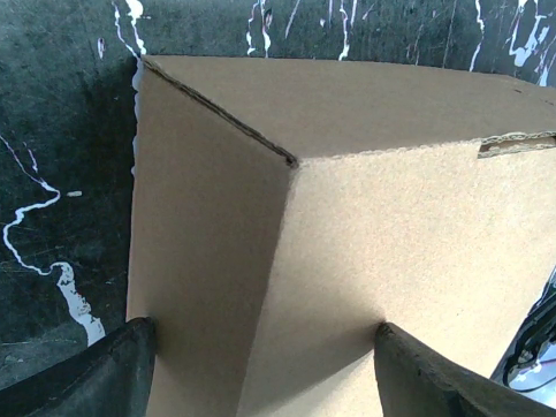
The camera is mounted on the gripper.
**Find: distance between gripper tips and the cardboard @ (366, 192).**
approx 0.062 m

